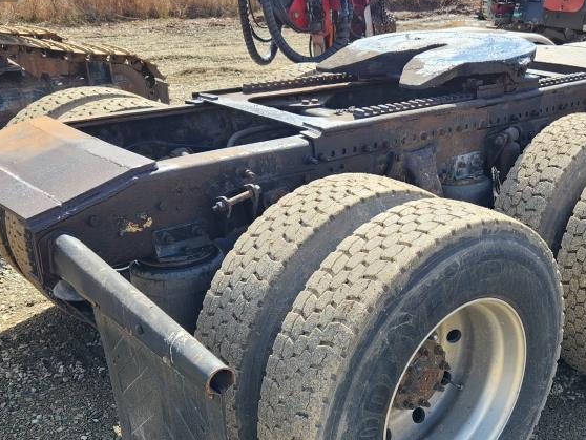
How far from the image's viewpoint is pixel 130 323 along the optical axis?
206 centimetres

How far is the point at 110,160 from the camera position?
290 cm

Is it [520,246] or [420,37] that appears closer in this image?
[520,246]

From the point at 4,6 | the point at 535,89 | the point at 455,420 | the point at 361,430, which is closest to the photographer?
the point at 361,430

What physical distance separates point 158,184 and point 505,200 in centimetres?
159

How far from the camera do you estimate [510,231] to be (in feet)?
8.24

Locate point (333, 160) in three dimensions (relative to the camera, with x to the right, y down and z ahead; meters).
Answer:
(0.18, -0.25, 3.22)

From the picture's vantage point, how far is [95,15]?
705 inches

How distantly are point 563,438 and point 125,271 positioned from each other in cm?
201

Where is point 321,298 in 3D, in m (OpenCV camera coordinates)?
(0.09, 0.24, 2.22)

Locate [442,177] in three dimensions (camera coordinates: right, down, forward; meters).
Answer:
(0.75, -0.21, 3.71)

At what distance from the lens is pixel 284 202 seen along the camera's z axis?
2653 millimetres

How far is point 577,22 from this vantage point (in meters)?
10.9

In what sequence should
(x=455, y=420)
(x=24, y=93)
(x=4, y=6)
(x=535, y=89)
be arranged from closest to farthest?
(x=455, y=420)
(x=535, y=89)
(x=24, y=93)
(x=4, y=6)

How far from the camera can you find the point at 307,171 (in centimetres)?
315

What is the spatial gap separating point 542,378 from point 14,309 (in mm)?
3211

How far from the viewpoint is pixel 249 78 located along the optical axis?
442 inches

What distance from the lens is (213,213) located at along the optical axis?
305 centimetres

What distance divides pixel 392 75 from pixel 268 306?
2.22 m

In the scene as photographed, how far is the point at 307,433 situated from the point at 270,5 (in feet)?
23.6

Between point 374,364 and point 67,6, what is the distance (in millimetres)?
17123

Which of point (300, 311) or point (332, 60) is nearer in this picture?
point (300, 311)

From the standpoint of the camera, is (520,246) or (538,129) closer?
(520,246)
